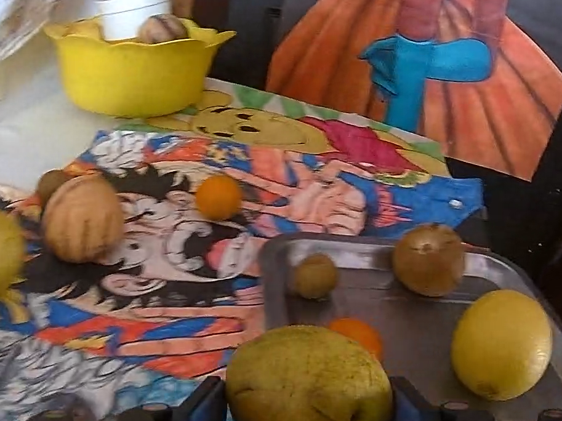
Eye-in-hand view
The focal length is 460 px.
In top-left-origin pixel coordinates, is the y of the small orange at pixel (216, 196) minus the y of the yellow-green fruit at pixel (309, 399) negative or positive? negative
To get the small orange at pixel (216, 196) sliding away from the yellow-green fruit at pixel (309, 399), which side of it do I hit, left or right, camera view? right
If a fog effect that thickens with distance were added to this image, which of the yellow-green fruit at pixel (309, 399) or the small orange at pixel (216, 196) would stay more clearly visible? the yellow-green fruit
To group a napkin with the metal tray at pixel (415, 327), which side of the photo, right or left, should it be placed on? right
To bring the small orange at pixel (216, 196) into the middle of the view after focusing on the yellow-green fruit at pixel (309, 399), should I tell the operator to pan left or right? left
